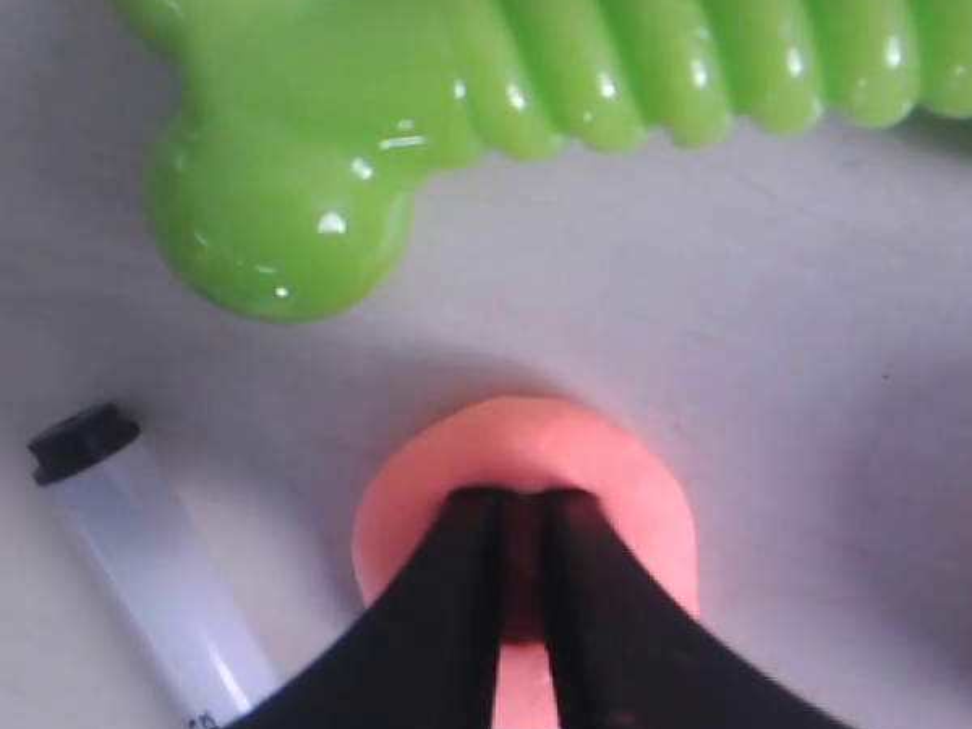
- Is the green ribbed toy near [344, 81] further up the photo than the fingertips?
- yes
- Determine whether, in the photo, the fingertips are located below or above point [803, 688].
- above
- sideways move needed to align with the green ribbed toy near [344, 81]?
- left 2.0 centimetres
